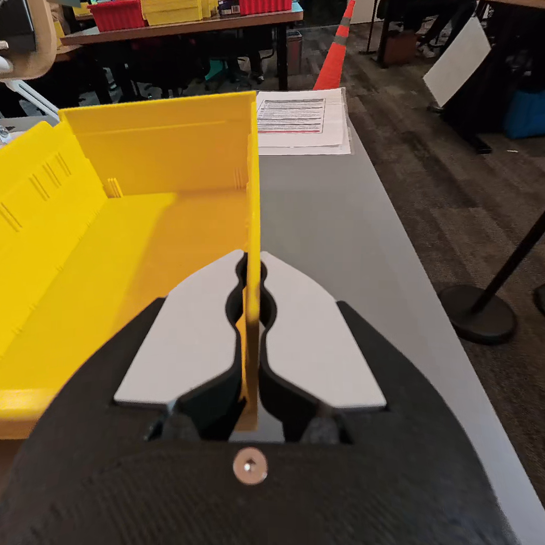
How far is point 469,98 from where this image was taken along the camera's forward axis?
2021 millimetres

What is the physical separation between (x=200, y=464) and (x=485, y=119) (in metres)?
2.69

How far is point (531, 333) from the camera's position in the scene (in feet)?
3.32

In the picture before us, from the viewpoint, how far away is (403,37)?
11.368ft

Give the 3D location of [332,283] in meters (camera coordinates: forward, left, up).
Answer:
(0.242, -0.048, -0.009)

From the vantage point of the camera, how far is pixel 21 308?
0.693ft

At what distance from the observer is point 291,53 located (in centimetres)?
357.7

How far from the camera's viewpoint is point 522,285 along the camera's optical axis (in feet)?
3.79

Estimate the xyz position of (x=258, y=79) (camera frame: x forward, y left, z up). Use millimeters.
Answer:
(3468, 197, 2372)

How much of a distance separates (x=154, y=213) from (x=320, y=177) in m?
0.21

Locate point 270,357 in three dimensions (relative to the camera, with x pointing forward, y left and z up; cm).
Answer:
(7.6, 0.1, -2.3)

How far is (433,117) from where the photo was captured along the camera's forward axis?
2360 mm

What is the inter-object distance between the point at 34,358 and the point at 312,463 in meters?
0.23

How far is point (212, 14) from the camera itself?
148.6 centimetres

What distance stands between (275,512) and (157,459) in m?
0.02

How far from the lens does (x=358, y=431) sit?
0.06 m

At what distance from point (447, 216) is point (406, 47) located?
10.732 feet
